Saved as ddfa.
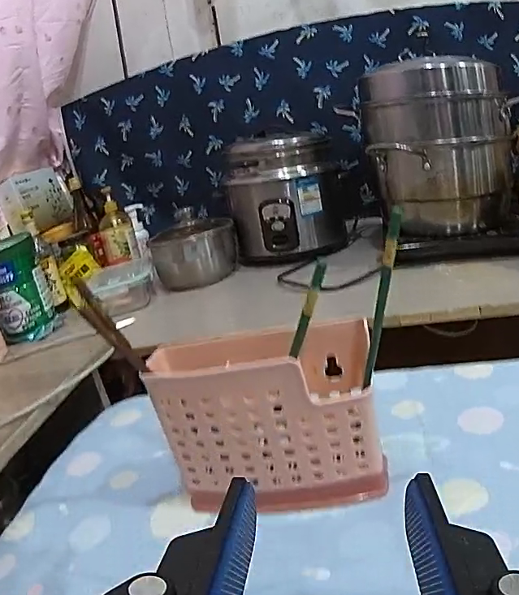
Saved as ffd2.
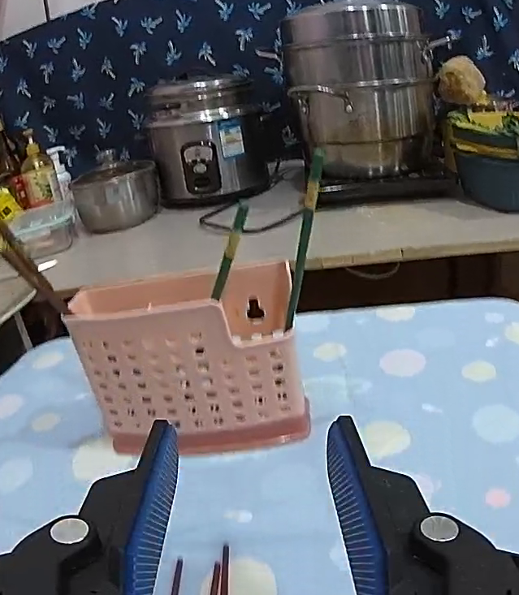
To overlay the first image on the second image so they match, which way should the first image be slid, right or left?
Left

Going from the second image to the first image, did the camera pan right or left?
Left

